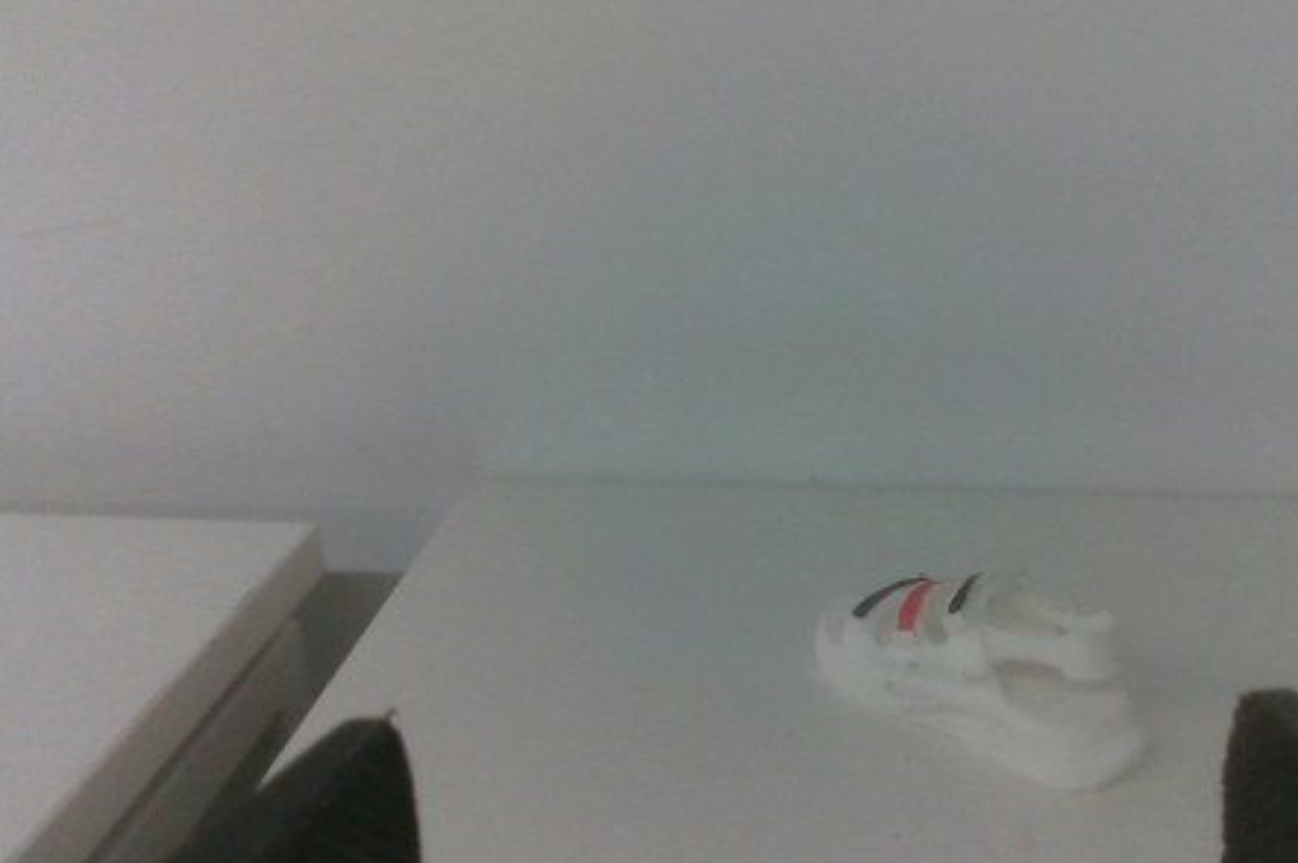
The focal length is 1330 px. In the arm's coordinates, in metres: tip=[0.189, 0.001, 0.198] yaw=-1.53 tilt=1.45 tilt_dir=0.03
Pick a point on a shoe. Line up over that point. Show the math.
Shoe: pixel (985, 679)
Going straight down, the gripper lands: below the image
Error right in the image ≈ 0.080 m
Error up in the image ≈ 0.292 m
Image right, in the arm's axes = (cos(yaw), sin(yaw)) = (cos(-1.53), sin(-1.53)) = (0.041, -0.999)
Image up, in the arm's axes = (-sin(yaw), cos(yaw)) = (0.999, 0.041)
Move = error right * image right + error up * image up = 0.080 * (0.041, -0.999) + 0.292 * (0.999, 0.041) = (0.295, -0.068) m
Goal = tip + move = (0.189, 0.001) + (0.295, -0.068) = (0.484, -0.067) m
Length of the move = sqrt(0.295^2 + (-0.068)^2) = 0.303 m
Lined up before the move (within 0.02 m)? 0.303 >= 0.02, so no
